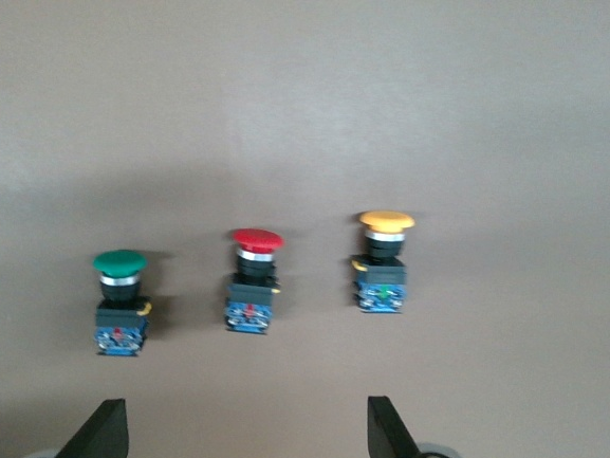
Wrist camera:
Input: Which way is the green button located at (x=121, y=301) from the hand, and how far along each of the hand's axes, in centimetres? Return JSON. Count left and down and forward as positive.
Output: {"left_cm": 10.4, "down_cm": -0.7, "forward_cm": 15.0}
